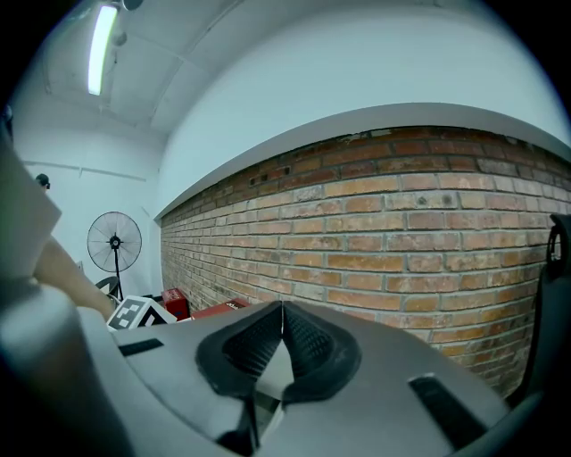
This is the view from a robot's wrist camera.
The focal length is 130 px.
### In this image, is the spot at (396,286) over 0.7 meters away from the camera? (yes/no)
No

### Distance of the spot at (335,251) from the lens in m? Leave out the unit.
0.399

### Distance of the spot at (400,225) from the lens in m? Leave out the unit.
0.307

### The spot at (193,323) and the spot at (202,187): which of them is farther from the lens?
spot at (202,187)

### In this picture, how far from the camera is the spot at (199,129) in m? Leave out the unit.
0.738

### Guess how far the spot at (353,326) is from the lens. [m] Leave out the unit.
0.064

